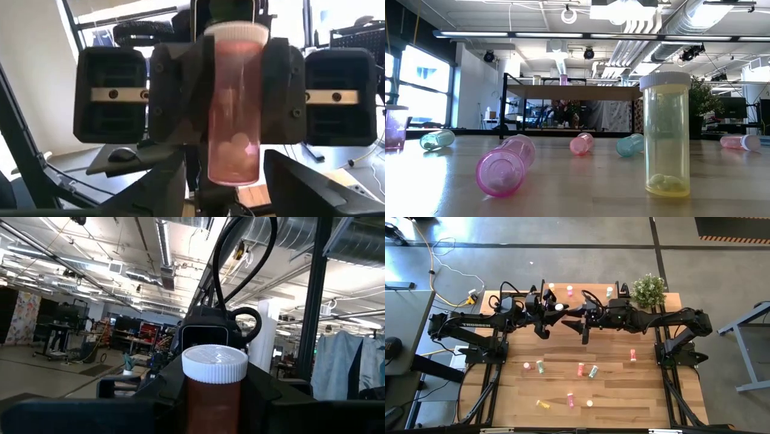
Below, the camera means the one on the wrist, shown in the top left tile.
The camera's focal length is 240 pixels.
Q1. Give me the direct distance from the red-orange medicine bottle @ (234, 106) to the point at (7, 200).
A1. 59 in

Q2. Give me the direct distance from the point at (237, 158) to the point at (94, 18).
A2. 150 in

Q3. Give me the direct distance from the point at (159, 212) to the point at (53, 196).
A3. 22 in

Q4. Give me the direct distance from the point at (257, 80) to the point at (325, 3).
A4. 150 in

